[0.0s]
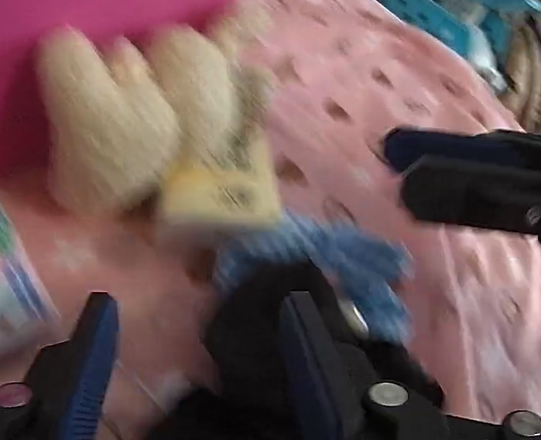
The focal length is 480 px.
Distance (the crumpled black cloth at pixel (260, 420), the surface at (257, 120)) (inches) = 6
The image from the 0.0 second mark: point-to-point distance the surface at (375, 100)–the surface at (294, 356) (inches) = 10
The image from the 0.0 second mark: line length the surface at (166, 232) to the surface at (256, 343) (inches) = 3
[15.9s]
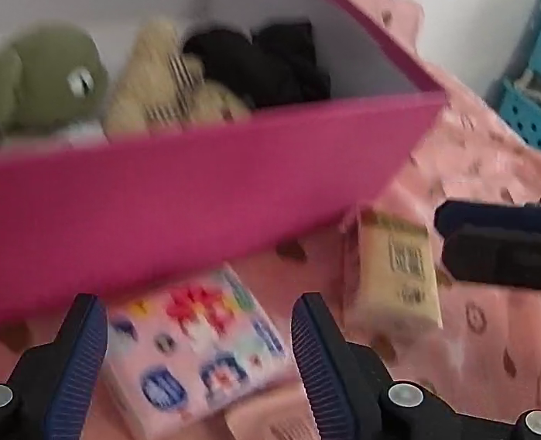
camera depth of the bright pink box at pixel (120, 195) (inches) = 6
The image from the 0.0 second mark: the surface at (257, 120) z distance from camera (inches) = 9
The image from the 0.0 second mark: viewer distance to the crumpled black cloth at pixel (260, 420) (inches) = 5
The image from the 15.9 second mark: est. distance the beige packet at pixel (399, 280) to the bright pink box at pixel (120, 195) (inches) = 6
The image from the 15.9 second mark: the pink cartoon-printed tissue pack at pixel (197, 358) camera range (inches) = 7
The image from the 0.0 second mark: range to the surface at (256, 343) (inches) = 5
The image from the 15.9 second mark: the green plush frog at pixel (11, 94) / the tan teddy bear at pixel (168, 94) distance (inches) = 3
